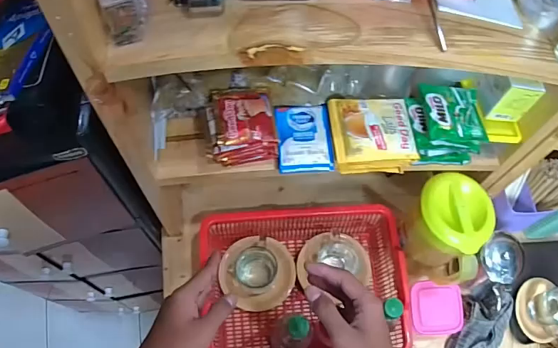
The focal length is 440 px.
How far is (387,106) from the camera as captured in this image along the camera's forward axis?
1.976ft

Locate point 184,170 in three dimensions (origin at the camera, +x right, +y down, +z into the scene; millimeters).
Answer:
(-131, -7, 607)

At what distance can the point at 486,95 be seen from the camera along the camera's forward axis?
57.1cm

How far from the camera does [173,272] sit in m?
0.78

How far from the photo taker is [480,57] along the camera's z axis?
41.3 centimetres

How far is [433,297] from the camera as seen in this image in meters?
0.71

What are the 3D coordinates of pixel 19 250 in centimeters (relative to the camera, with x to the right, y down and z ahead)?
(-44.2, 10.4, 64.5)

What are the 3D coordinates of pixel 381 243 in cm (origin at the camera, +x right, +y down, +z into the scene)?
(19.3, 12.7, 80.0)

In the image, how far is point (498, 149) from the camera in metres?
0.64

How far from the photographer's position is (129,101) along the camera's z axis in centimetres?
47.7

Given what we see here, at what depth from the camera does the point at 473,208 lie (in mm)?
621

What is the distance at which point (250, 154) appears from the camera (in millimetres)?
573
